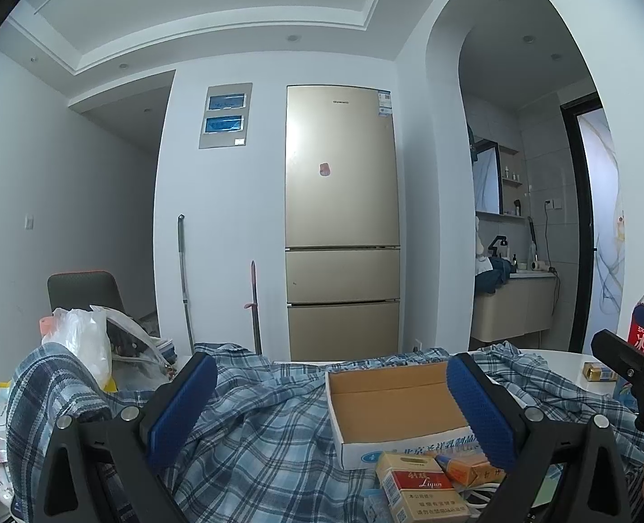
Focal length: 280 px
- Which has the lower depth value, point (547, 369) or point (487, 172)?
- Point (547, 369), I think.
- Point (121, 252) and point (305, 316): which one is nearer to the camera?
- The nearer one is point (305, 316).
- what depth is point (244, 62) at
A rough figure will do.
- I'd estimate 1.6 m.
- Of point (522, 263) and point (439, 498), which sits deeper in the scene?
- Point (522, 263) is more distant.
